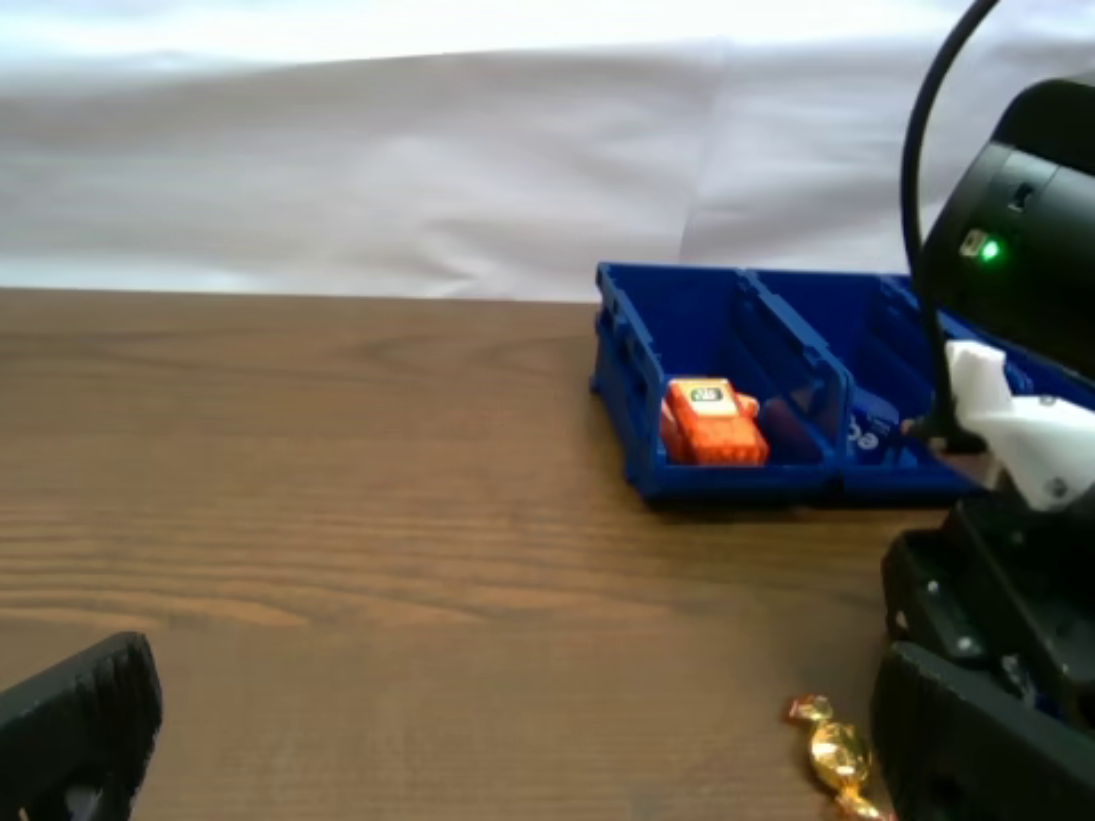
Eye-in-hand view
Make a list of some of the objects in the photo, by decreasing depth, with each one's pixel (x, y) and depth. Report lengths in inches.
1. blue plastic bin: [817, 347], 15.4 in
2. gold wrapped candy: [840, 758], 10.5 in

